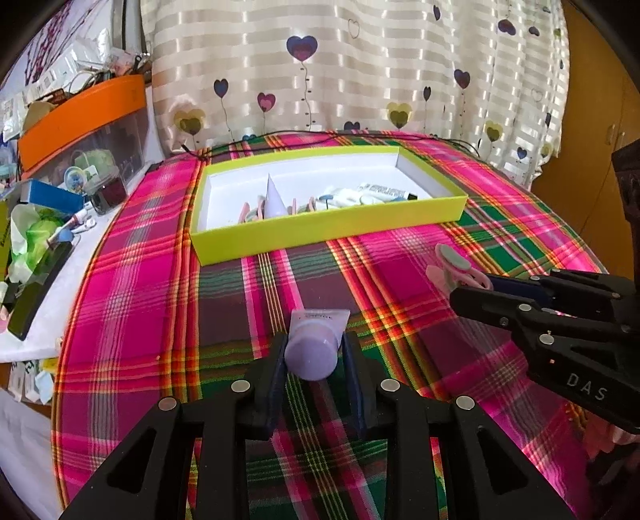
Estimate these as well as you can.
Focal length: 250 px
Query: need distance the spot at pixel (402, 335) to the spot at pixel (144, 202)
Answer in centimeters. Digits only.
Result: 37.0
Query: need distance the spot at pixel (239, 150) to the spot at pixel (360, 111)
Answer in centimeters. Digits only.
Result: 30.9
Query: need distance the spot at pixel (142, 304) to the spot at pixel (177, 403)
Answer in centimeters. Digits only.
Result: 14.7
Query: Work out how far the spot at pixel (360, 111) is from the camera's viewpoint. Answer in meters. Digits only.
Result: 0.496
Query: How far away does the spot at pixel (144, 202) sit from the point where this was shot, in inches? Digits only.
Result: 11.3
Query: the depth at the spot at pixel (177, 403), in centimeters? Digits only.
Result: 6.3
